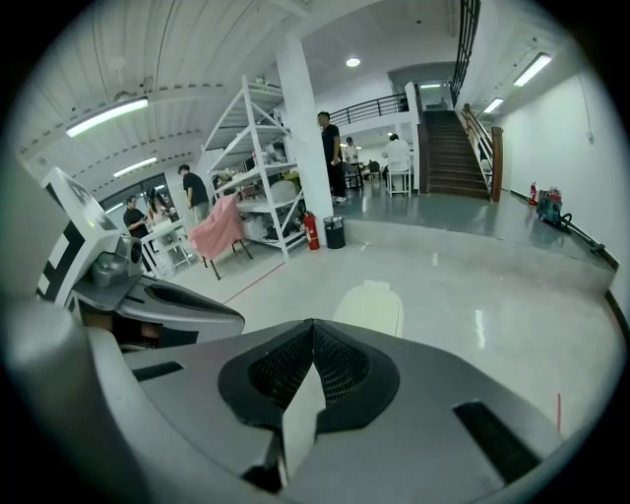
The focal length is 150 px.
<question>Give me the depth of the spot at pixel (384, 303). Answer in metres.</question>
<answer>0.45 m, roughly.</answer>
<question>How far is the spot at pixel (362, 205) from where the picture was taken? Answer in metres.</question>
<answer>2.09 m.</answer>
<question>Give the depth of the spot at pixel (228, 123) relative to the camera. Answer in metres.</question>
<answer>1.41 m or so.</answer>
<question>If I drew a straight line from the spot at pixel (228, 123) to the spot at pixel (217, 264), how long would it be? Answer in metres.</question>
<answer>1.92 m or so.</answer>
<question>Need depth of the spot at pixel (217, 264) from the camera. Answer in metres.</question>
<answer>I'd estimate 1.89 m.</answer>
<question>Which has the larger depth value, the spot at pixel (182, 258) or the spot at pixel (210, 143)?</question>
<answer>The farther one is the spot at pixel (182, 258).</answer>
